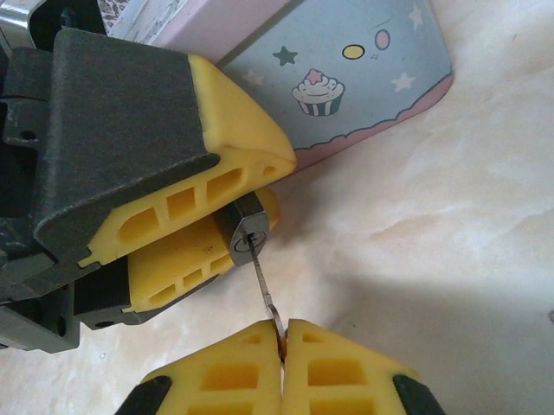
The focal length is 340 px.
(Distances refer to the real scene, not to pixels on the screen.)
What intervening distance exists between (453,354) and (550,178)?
0.049 m

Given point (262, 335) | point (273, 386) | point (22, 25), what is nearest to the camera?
point (273, 386)

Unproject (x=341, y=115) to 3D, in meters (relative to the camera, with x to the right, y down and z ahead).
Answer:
(0.022, -0.033, 0.119)

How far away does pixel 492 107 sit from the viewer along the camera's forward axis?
100 mm

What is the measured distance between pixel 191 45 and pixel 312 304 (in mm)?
89

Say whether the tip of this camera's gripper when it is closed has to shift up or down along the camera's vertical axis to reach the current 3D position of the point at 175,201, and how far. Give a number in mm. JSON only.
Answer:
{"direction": "up", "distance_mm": 38}

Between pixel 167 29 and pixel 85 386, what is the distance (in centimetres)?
21.4

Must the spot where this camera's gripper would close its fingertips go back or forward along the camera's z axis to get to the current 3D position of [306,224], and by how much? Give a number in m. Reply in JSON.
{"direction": "forward", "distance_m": 0.041}

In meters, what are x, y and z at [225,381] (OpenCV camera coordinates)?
(-0.011, 0.036, 0.072)

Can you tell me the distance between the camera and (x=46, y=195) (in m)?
0.062

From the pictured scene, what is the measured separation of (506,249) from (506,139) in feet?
0.105

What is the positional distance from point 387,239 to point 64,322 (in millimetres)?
103

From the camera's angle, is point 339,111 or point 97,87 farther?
point 339,111

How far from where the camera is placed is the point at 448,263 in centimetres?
9.1

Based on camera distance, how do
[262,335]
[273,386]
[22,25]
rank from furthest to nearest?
[22,25]
[262,335]
[273,386]

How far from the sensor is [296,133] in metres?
0.127

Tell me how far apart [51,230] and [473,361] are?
0.094 m

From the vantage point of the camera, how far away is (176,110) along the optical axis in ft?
0.264

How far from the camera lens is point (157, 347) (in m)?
0.171

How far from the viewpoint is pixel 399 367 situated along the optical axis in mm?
66

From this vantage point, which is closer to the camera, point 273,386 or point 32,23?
point 273,386

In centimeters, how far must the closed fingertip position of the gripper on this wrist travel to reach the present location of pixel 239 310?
5.0

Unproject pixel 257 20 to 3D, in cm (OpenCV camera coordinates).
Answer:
(-0.5, -5.1, 9.1)

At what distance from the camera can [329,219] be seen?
127 mm

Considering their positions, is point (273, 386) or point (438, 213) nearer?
point (273, 386)

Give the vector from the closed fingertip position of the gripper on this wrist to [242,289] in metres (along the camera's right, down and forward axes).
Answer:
(-0.015, -0.002, 0.051)

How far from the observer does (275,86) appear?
0.357ft
